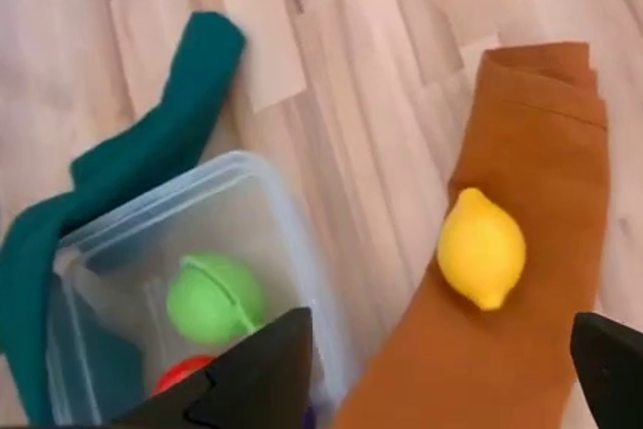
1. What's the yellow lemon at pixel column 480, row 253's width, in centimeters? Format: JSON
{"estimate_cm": 4.5}
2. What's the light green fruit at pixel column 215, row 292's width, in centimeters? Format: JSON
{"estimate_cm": 5.7}
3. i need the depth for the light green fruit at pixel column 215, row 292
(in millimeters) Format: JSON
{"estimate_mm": 266}
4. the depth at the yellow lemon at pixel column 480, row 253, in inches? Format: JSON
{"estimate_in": 9.2}
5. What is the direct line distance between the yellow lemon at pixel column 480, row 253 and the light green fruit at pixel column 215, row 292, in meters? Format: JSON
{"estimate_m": 0.146}
